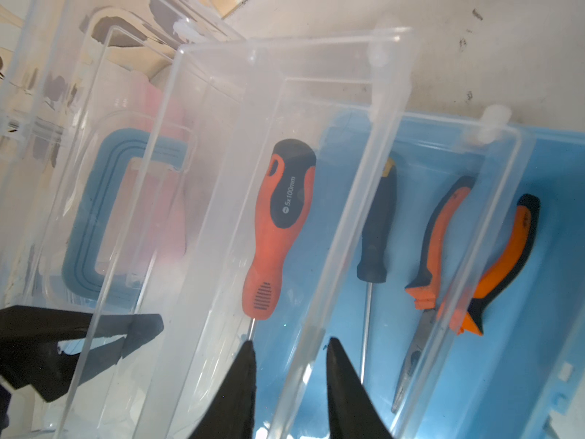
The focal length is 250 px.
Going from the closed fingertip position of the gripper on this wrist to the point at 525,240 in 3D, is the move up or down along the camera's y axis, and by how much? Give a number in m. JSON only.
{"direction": "up", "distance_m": 0.037}

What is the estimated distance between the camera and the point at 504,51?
193mm

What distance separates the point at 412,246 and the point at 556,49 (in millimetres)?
159

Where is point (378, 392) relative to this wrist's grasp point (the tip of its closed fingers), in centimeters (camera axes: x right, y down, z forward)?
(7.2, 7.8, 10.4)

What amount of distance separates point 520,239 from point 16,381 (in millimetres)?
329

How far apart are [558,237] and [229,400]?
0.206 m

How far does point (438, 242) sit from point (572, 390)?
0.326 feet

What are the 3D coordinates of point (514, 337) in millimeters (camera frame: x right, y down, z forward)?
(142, 71, 165)

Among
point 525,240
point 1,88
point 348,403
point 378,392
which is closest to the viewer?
point 348,403

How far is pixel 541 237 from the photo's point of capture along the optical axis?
16.4 centimetres

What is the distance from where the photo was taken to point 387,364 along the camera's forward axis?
199 mm

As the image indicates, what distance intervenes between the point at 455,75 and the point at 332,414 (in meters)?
0.241

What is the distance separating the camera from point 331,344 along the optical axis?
0.094 meters

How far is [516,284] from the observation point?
168mm

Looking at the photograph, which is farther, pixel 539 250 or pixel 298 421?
pixel 298 421

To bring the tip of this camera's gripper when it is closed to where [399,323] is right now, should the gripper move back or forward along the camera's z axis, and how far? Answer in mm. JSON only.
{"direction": "forward", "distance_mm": 104}

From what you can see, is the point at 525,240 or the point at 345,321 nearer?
the point at 525,240

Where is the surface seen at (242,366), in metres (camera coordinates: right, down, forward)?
(-0.016, 0.044, 0.080)

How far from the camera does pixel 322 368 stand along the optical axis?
0.735 feet

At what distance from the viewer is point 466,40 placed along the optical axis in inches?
8.15

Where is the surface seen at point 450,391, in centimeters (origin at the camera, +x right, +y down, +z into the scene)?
(11.0, 11.2, 17.8)

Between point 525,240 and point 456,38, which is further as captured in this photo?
point 456,38

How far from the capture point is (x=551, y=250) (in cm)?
16.1

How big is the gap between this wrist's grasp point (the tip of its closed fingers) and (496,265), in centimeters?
15.7

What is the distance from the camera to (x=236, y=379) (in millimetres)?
74

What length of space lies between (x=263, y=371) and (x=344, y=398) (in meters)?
0.199

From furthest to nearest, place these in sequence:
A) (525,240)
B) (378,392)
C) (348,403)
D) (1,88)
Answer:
(1,88)
(378,392)
(525,240)
(348,403)
